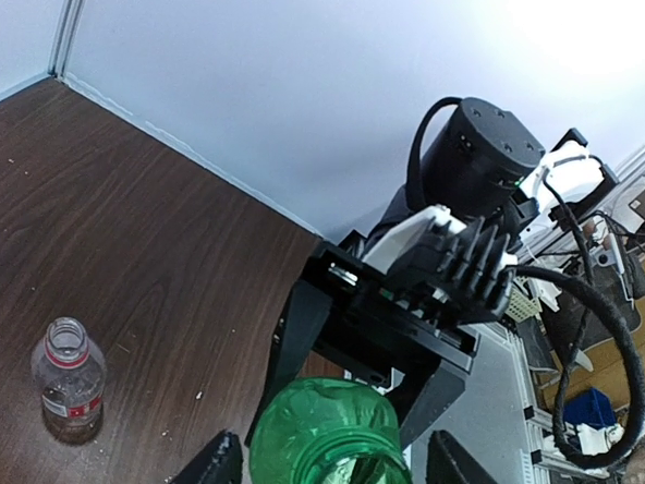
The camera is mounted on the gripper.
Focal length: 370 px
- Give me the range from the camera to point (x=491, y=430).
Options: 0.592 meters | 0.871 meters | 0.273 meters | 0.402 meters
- 0.592 meters
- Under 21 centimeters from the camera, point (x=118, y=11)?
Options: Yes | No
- No
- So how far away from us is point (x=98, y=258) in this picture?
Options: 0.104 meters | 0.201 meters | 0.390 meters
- 0.390 meters
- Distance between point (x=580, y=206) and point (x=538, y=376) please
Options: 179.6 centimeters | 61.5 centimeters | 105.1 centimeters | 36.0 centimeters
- 179.6 centimeters
